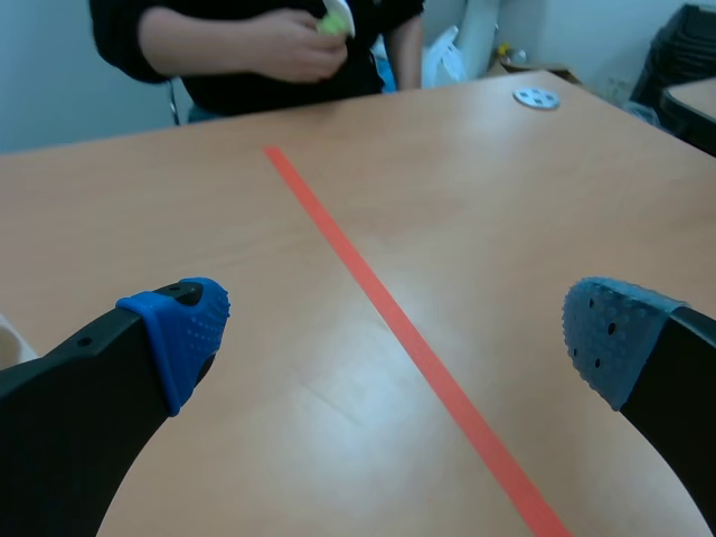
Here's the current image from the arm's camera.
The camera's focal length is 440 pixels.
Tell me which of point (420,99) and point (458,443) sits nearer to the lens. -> Point (458,443)
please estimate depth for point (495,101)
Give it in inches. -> 26.2 inches
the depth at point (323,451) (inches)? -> 11.5 inches
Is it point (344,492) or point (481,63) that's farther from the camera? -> Point (481,63)
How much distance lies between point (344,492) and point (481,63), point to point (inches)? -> 72.1 inches
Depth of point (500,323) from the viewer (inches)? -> 14.8 inches
